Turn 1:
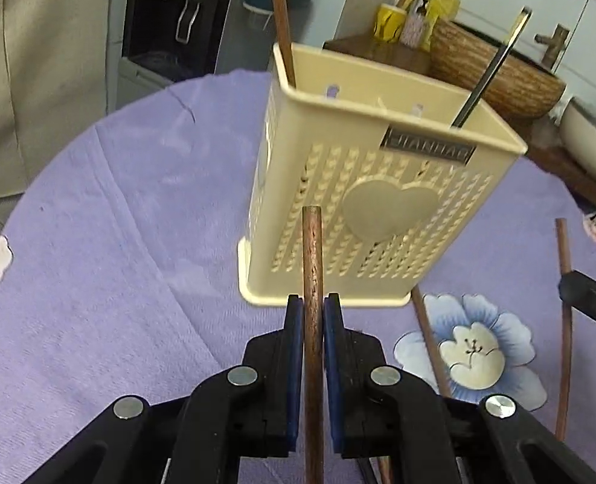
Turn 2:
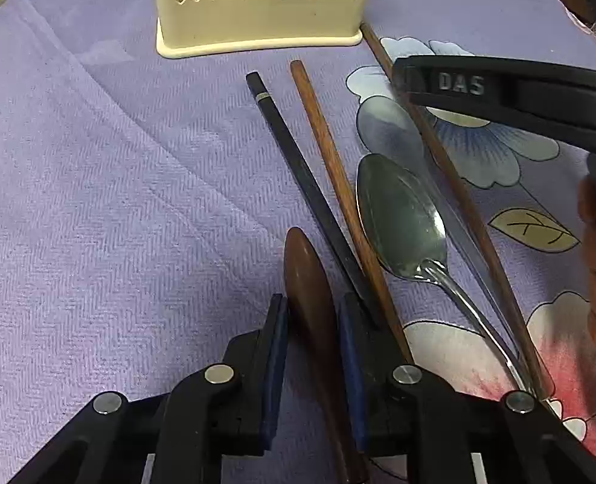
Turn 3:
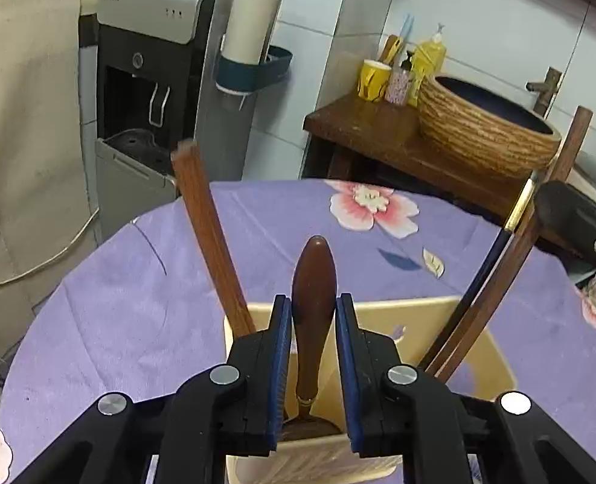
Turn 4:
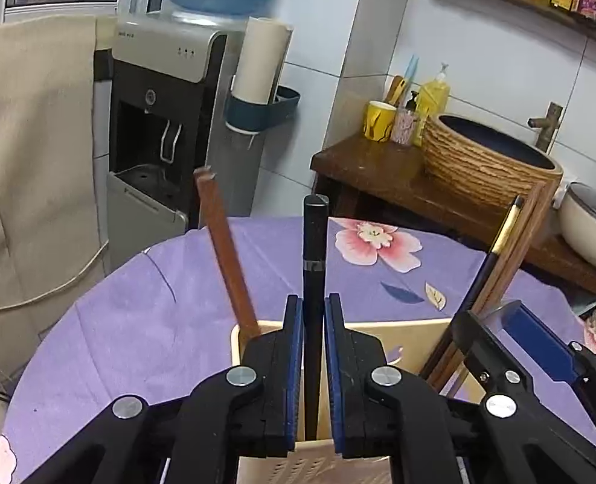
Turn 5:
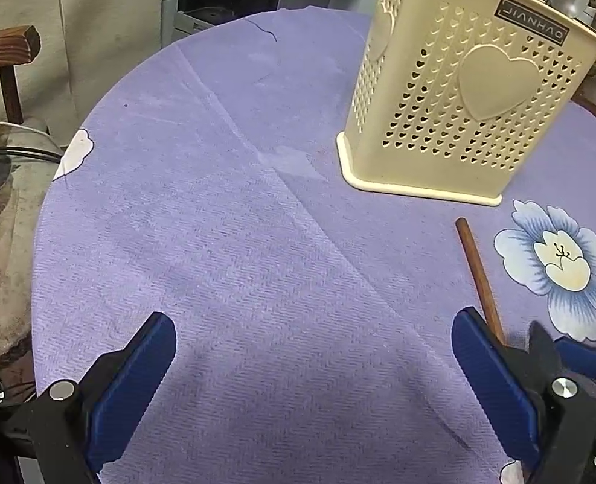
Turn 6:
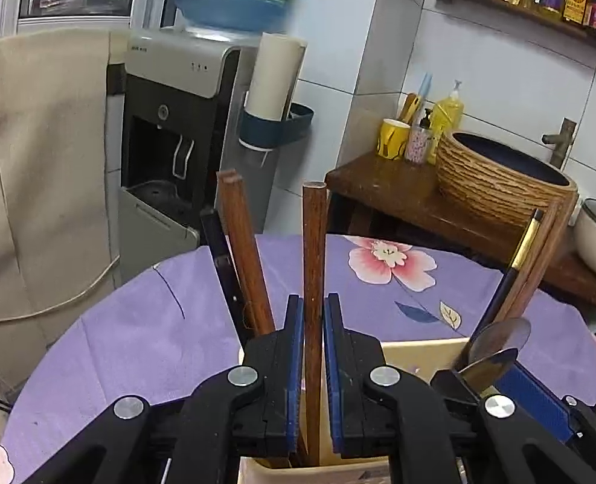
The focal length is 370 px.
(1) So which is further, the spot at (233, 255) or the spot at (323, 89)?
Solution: spot at (323, 89)
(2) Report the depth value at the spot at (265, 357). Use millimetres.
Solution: 95
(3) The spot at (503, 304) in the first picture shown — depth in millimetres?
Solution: 307
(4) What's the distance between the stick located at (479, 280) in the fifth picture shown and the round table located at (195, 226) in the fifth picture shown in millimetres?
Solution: 169
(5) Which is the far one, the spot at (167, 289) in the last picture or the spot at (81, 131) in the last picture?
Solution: spot at (81, 131) in the last picture
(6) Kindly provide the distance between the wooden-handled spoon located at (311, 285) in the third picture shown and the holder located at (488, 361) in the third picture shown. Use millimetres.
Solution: 135
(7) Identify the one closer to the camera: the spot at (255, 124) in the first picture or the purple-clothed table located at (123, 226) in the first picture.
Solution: purple-clothed table located at (123, 226) in the first picture
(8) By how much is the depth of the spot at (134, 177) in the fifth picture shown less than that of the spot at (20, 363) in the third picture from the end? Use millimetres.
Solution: 613
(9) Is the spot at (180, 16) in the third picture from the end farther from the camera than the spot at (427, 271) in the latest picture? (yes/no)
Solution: yes
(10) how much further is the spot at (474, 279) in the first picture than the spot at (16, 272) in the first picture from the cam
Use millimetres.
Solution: 114
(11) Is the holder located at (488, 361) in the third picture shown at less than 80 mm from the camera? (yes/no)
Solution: no
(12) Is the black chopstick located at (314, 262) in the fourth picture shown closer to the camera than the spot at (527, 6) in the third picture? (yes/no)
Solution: yes
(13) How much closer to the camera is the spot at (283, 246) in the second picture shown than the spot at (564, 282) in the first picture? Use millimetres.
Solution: 25
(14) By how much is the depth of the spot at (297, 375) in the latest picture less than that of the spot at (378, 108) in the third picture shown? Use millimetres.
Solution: 861
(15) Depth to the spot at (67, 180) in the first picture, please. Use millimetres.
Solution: 279
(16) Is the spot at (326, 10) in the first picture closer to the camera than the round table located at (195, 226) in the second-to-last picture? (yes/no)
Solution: no
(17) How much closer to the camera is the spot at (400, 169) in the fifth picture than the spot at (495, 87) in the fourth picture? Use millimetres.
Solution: 720
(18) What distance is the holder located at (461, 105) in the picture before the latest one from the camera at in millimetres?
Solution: 191
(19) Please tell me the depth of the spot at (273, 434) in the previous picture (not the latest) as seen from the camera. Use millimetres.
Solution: 140
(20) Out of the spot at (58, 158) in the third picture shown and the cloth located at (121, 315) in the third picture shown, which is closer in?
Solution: cloth located at (121, 315) in the third picture shown
